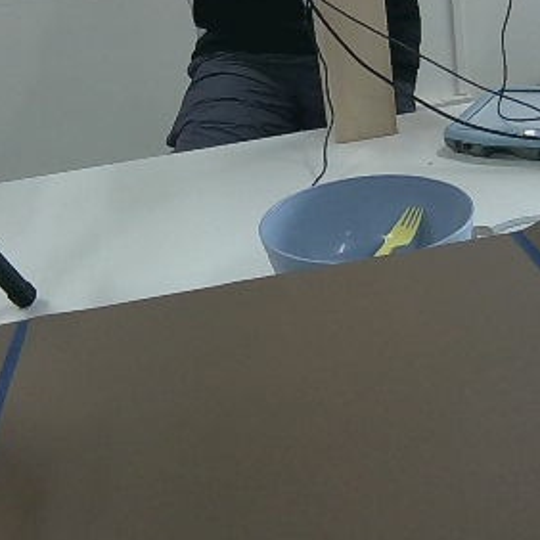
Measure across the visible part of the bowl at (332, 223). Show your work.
Actual size ≈ 19.5 cm
Opposite edges: (259, 235), (469, 200)
Size in the image = √((469 − 259)² + (235 − 200)²) = 213 px
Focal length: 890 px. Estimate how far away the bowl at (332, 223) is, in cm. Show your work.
Distance from the camera = focal length × actual size ÷ size in the image = 890 × 19.5 ÷ 213 = 81.5 cm
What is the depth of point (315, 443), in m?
0.508
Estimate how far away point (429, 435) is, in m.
0.501
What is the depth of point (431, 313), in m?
0.624
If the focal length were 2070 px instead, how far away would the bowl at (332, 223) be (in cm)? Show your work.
Distance from the camera = focal length × actual size ÷ size in the image = 2070 × 19.5 ÷ 213 = 189.5 cm
